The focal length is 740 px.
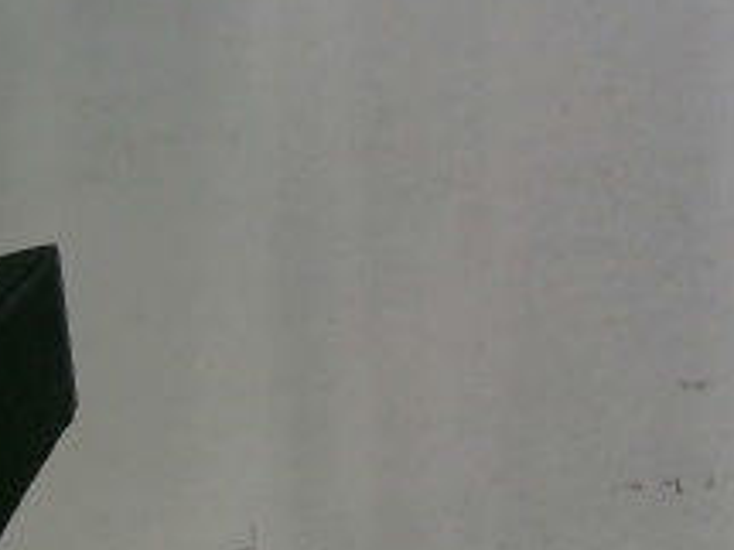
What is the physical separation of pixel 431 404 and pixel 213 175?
0.09 m

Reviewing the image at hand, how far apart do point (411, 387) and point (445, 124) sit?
0.234 ft

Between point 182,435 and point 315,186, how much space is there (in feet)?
0.25

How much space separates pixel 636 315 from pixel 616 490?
48 millimetres

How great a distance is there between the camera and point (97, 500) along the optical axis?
20.2 centimetres

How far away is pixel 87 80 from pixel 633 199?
15.1 cm

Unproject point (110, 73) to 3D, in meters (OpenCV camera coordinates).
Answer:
(-0.069, -0.054, 0.194)

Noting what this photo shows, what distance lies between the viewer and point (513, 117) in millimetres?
199

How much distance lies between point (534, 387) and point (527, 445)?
0.052 feet

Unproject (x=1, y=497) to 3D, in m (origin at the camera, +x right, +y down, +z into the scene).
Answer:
(-0.039, 0.024, 0.079)

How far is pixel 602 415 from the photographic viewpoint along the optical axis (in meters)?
0.21

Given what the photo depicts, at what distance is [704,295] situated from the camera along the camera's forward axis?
20.4 cm

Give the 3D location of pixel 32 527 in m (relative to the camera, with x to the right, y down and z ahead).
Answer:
(-0.091, 0.068, 0.201)

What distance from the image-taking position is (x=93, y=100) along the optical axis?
19.5 cm

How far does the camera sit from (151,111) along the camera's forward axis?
19.5 centimetres

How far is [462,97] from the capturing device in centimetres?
19.8

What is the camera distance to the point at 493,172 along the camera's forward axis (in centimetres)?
20.0

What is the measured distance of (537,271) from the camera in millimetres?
202
